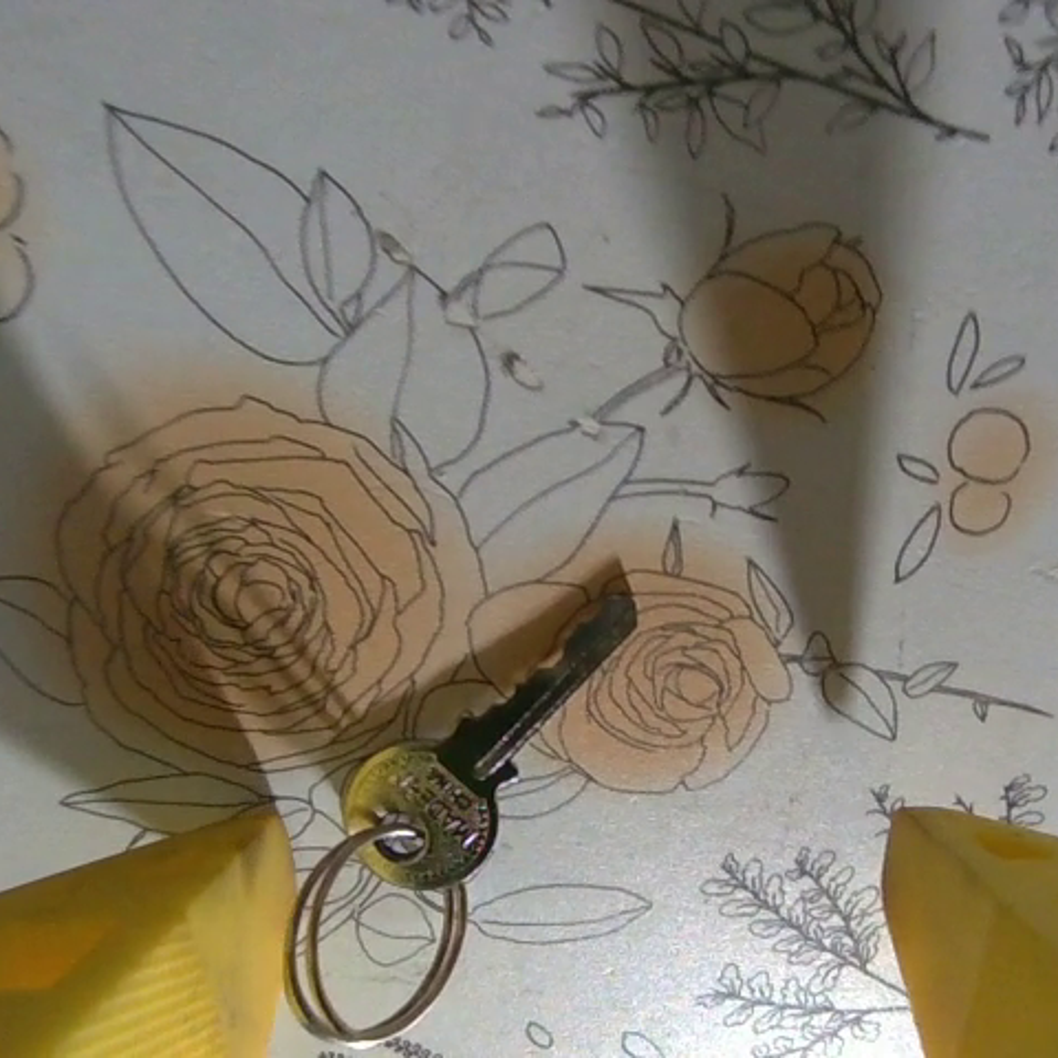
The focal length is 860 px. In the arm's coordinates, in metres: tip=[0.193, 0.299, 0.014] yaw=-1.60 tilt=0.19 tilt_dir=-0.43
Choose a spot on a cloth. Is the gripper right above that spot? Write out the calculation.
Cloth: at (929, 265)
Spot straight below the gripper: (590, 840)
Gap right in the image ≈ 0.033 m
Gap up in the image ≈ 0.061 m
Image right, in the arm's axes = (cos(yaw), sin(yaw)) = (cos(-1.60), sin(-1.60)) = (-0.029, -1.000)
Image up, in the arm's axes = (-sin(yaw), cos(yaw)) = (1.000, -0.029)
Move = gap right × image right + gap up × image up = 0.033 × (-0.029, -1.000) + 0.061 × (1.000, -0.029) = (0.060, -0.035) m
Goal = tip + move = (0.193, 0.299) + (0.060, -0.035) = (0.253, 0.264) m
Distance to move = √(0.060² + (-0.035)²) = 0.069 m
Lined up (within 0.02 m)? 0.069 ≥ 0.02, so no
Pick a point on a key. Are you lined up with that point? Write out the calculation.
Key: at (505, 724)
Spot straight below the gripper: (590, 840)
Gap right in the image ≈ -0.008 m
Gap up in the image ≈ 0.017 m
Image right, in the arm's axes = (cos(yaw), sin(yaw)) = (cos(-1.60), sin(-1.60)) = (-0.029, -1.000)
Image up, in the arm's axes = (-sin(yaw), cos(yaw)) = (1.000, -0.029)
Move = gap right × image right + gap up × image up = -0.008 × (-0.029, -1.000) + 0.017 × (1.000, -0.029) = (0.017, 0.008) m
Goal = tip + move = (0.193, 0.299) + (0.017, 0.008) = (0.210, 0.307) m
Distance to move = √(0.017² + 0.008²) = 0.019 m
Lined up (within 0.02 m)? 0.019 < 0.02, so yes
